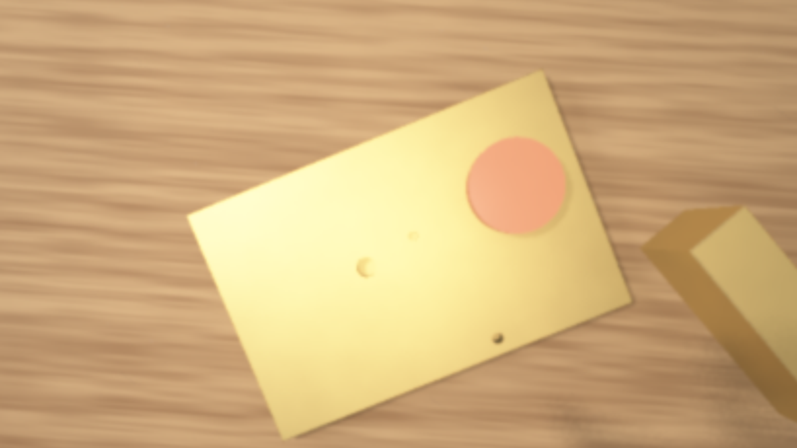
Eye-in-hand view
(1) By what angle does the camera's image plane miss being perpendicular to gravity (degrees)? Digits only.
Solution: 1
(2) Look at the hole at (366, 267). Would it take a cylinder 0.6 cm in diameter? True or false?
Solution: true
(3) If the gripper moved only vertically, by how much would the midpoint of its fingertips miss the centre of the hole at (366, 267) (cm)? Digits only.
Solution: 3.3
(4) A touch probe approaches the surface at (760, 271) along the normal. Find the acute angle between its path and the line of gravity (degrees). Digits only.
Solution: 0
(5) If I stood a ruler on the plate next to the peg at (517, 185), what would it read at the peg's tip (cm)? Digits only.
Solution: 1.4
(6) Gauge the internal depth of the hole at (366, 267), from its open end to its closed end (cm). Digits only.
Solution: 1.0
